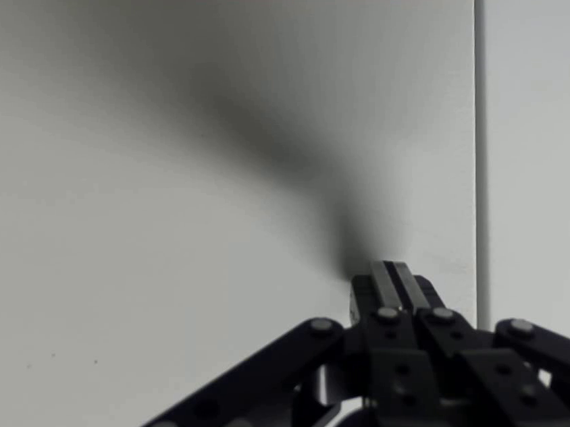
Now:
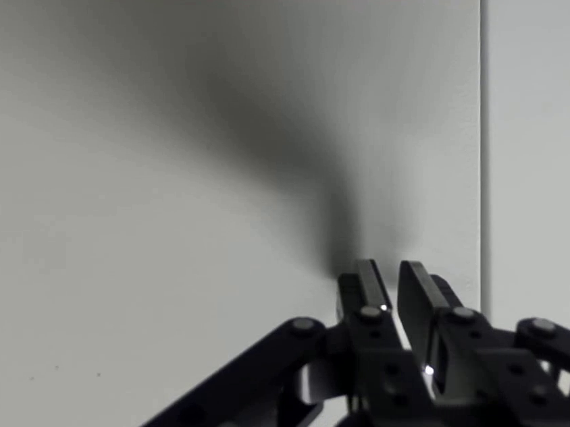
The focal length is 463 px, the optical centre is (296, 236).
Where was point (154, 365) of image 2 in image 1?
[151, 357]
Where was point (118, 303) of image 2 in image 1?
[114, 296]
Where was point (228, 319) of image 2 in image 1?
[225, 310]
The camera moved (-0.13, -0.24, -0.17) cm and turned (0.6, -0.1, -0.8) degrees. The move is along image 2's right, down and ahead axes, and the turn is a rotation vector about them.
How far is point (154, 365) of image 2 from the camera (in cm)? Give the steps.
Same point in image 1: (151, 357)
Lens distortion: small
Corrected for the turn = (151, 357) rotated by (-0.6, 0.1, 0.8) degrees = (150, 360)
Disparity in y = 360 - 365 = -5 px, too small to triangulate
Estimated depth ≈ 19.1 cm
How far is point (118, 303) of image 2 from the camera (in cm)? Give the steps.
Same point in image 1: (114, 296)
Lens distortion: small
Corrected for the turn = (114, 296) rotated by (-0.6, 0.1, 0.8) degrees = (114, 298)
Disparity in y = 298 - 303 = -5 px, too small to triangulate
Estimated depth ≈ 18.8 cm
